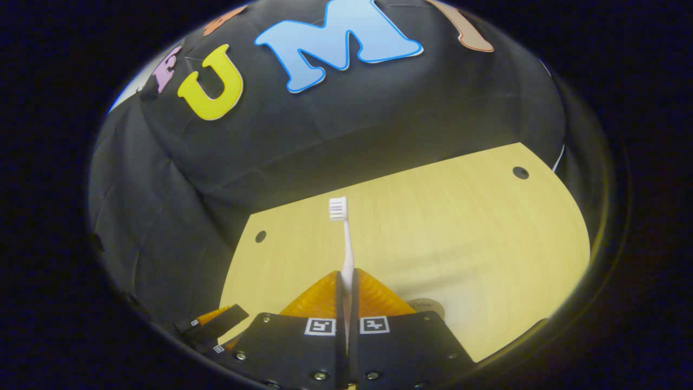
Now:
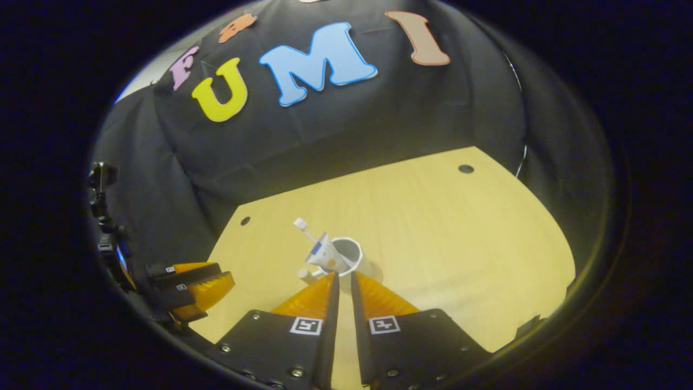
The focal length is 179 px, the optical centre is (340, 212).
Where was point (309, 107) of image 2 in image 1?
[330, 92]
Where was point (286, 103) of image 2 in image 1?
[296, 89]
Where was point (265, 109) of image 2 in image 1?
[269, 98]
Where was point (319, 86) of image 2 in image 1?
[343, 65]
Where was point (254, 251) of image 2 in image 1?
[279, 278]
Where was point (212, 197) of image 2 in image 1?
[221, 203]
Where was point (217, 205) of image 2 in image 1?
[227, 210]
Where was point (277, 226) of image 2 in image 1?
[303, 246]
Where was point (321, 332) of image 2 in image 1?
on the gripper
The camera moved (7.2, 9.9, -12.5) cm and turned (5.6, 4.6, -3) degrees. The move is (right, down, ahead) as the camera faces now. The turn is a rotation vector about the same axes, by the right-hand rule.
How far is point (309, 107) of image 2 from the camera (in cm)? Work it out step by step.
Match in image 1: (330, 92)
Lens distortion: too large to triangulate
Depth by eye ≈ 52.1 cm
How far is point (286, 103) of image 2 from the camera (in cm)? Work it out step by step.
Match in image 1: (296, 89)
Lens distortion: too large to triangulate
Depth by eye ≈ 50.7 cm
